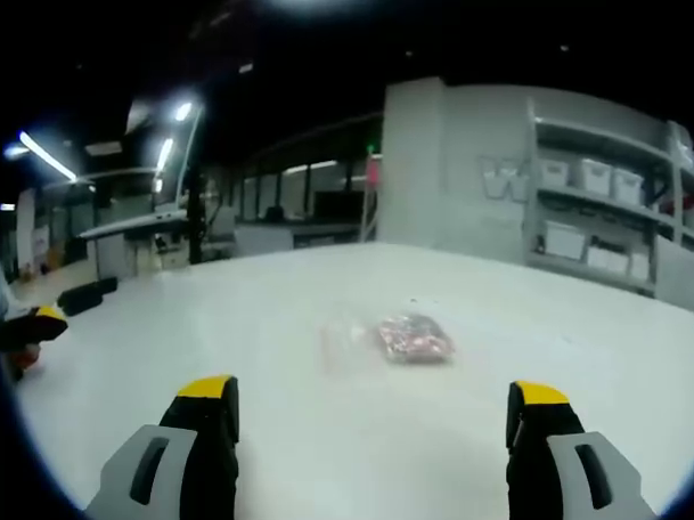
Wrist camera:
Give me the direct distance from the white table at pixel [328, 445] to the surface at [543, 130]. Tell me briefly.
Answer: Best guess: 2.42 meters.
How far apart, point to point, are the surface at [288, 176] and the surface at [388, 227]? Answer in a sentence.
Answer: My estimate is 2.38 meters.
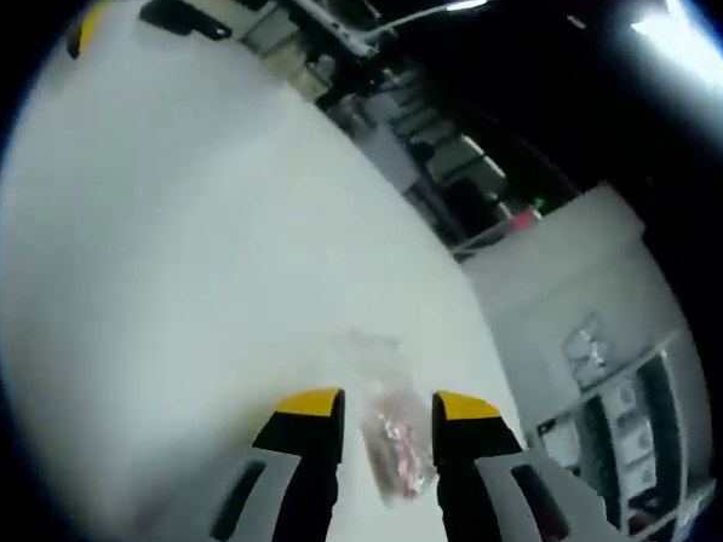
Give me the direct distance from the bag at pixel [386, 430] to the surface at [177, 255]. Tell me briefly.
Answer: Best guess: 0.17 meters.
How far apart, point to point, are the surface at [596, 212] and the white table at pixel [160, 276]? Answer in a sentence.
Answer: My estimate is 3.36 meters.
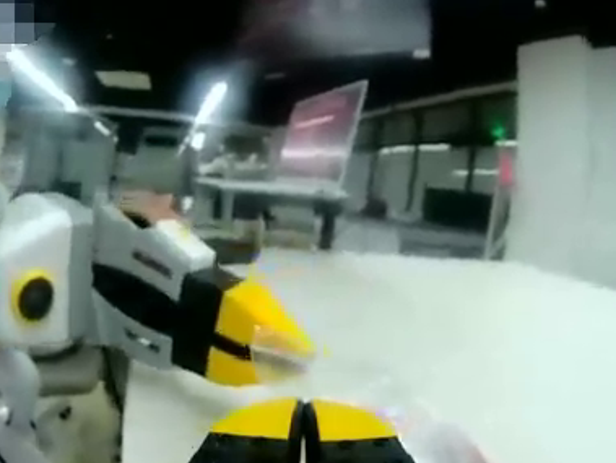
Give me the direct distance from the surface at [347, 148] to the laptop at pixel [311, 140]. Tell me briefly.
Answer: Best guess: 0.17 meters.
How far apart, point to point, are the surface at [356, 106] and the surface at [356, 229]? Answer in a sentence.
Answer: My estimate is 1.95 meters.
